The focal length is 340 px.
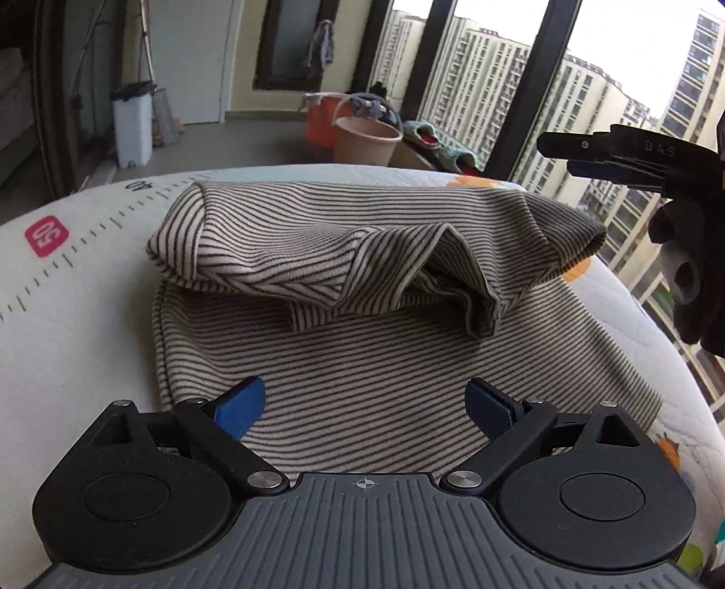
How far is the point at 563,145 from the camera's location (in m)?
0.17

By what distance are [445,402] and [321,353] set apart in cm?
7.0

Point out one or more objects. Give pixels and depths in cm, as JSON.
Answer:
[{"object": "printed mat", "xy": [82, 290], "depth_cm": 15.7}]

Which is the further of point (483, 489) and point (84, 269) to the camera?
point (84, 269)

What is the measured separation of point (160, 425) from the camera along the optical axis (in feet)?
0.26

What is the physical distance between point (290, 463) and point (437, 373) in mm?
93

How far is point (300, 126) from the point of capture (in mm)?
1895

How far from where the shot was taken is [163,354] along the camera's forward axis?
13.7 cm

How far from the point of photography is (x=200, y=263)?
14.1cm

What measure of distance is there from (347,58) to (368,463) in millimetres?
2300

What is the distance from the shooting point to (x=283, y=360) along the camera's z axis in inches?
6.51

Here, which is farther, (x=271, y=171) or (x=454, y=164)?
(x=454, y=164)

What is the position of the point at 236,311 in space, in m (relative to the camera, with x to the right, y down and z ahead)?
(-0.069, 0.005, 0.174)

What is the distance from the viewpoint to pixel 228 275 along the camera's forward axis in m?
0.14

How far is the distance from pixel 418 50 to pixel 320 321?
1671mm

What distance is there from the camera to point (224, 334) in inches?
6.45

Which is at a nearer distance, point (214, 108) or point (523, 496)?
point (523, 496)

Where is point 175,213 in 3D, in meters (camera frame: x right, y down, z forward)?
(-0.095, -0.044, 0.147)
